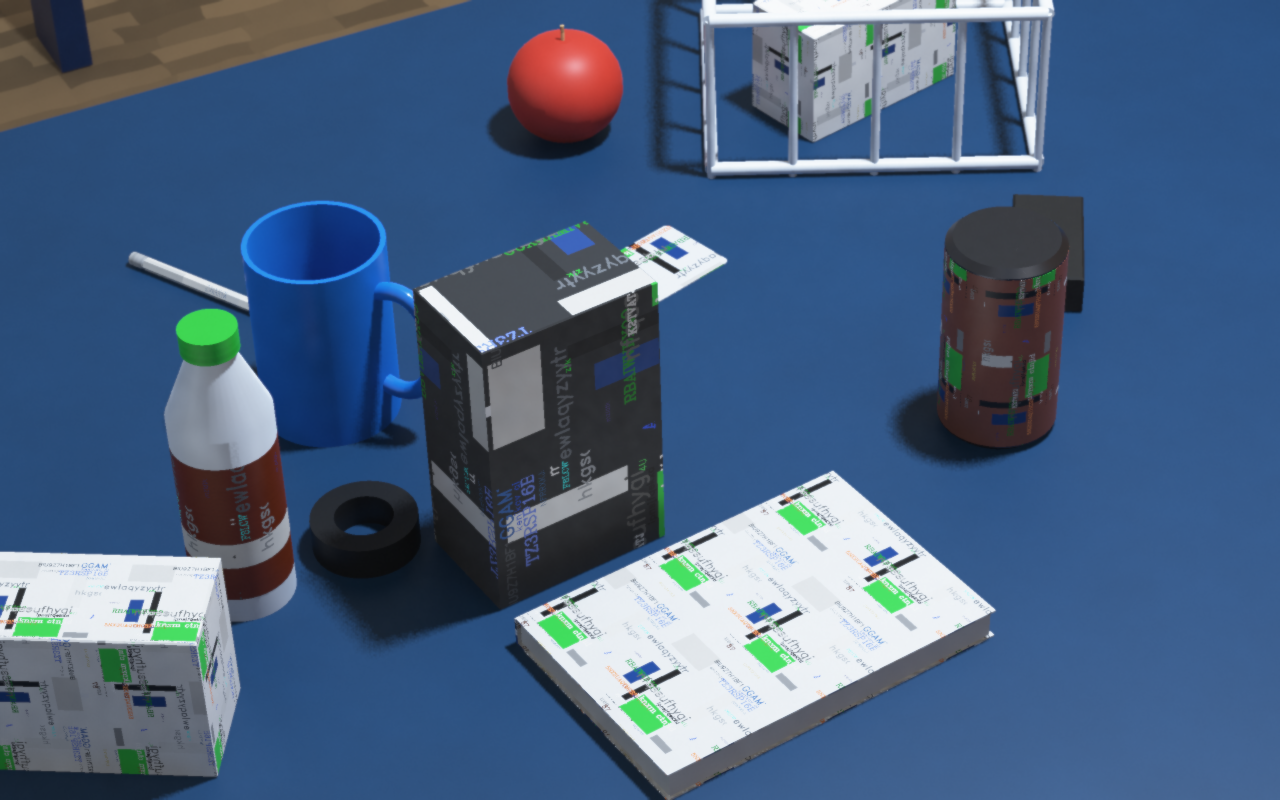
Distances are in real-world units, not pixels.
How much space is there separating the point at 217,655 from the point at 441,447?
16.6cm

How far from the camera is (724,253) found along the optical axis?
1.77 metres

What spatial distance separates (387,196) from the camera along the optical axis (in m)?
1.83

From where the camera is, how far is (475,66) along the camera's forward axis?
1950 mm

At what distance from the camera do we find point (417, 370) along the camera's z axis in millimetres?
1689

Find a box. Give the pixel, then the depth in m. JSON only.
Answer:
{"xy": [846, 62], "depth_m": 1.849}

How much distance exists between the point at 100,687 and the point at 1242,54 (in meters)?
0.92

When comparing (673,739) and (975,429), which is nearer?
(673,739)

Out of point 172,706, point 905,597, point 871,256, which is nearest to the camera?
point 172,706

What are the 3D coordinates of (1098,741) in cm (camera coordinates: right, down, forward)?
(22.4, 16.7, 143.9)

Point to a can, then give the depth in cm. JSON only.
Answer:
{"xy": [1001, 326], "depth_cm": 156.2}

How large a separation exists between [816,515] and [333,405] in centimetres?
27.6

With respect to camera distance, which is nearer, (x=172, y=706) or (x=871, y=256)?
(x=172, y=706)

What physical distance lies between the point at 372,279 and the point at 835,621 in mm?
317

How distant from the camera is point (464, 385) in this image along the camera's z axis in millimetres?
1455

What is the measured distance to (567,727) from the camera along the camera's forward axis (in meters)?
1.46

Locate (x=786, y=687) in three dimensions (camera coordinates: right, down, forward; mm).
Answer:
(72, 142, 1449)

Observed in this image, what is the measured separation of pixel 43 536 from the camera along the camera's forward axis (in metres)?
1.58

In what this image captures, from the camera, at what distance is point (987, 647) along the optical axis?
4.901 ft
